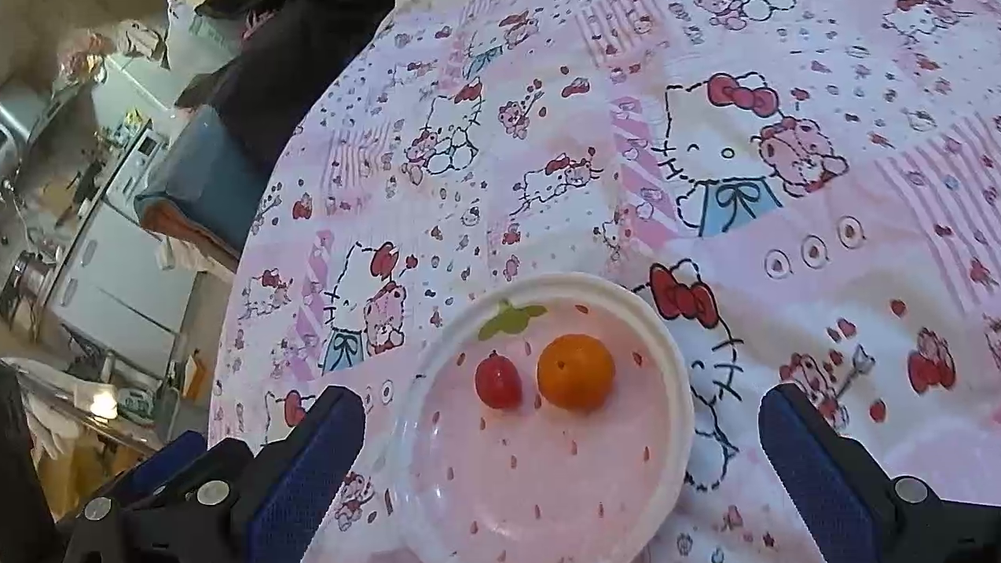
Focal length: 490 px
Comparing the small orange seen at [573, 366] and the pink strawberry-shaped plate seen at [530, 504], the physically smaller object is the small orange.
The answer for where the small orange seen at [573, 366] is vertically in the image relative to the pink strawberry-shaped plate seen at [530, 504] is up.
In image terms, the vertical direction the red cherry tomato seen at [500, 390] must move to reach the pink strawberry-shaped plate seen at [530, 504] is down.
